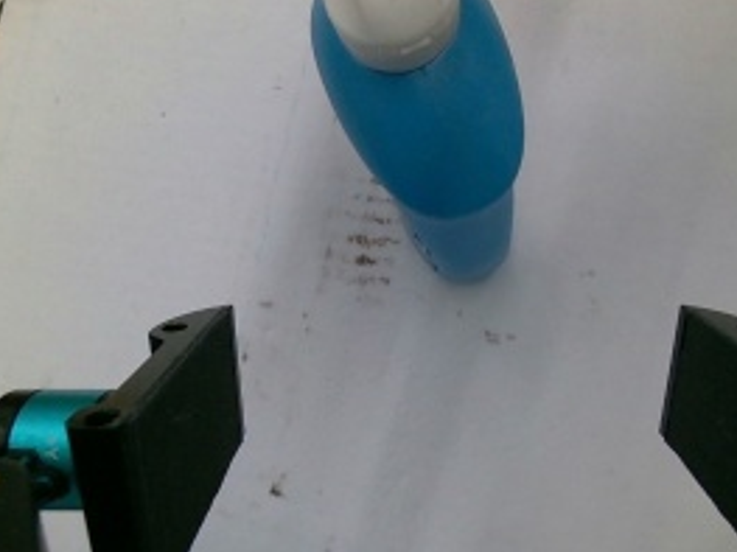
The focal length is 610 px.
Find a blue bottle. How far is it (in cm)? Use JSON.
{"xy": [410, 49], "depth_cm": 14.6}
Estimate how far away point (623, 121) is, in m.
0.317
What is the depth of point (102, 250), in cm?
35.8
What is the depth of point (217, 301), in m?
0.345
